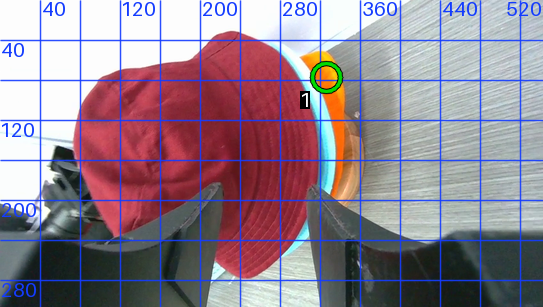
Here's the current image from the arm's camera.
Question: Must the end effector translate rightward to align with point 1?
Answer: yes

